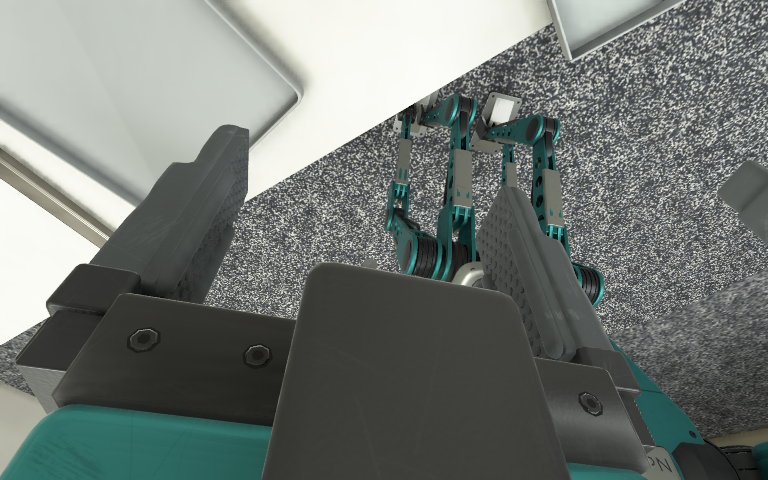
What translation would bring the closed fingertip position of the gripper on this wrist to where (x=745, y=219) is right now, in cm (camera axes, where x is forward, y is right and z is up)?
(10.2, 23.6, -0.7)

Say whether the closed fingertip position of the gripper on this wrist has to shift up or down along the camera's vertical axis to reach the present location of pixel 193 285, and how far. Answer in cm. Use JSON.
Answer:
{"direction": "down", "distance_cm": 3.3}

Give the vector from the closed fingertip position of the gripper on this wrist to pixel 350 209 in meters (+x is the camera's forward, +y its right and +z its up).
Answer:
(1.487, -0.132, 0.104)

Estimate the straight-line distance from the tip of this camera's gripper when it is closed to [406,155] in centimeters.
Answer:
105.7

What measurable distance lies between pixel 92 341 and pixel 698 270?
2319 millimetres

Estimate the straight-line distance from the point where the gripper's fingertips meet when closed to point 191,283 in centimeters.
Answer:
7.5

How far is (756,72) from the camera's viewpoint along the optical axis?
1.278m

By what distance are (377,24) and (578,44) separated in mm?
221

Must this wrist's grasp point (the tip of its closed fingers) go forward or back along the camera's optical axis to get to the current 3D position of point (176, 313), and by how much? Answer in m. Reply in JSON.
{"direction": "back", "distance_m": 0.088}

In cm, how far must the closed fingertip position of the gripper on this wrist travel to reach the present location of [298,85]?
35.8

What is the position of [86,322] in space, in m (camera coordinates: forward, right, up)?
(0.075, -0.055, -0.015)

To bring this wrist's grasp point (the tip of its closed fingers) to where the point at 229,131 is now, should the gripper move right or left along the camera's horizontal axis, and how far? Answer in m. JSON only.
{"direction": "left", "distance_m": 0.048}

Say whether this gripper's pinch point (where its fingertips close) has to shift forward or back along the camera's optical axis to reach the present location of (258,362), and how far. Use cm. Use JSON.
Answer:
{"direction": "back", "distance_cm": 9.1}

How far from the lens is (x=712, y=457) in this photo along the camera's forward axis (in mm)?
465

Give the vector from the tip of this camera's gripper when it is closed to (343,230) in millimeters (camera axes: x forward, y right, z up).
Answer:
(1558, -168, 20)

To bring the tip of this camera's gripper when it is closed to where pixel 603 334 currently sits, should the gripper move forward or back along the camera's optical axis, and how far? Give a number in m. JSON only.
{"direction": "back", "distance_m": 0.053}

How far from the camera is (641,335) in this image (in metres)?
2.159

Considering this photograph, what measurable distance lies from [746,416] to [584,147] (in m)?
2.622

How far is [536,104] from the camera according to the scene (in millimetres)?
1353

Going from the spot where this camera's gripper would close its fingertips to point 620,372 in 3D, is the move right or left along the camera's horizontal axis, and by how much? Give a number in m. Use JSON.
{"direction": "right", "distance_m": 0.059}
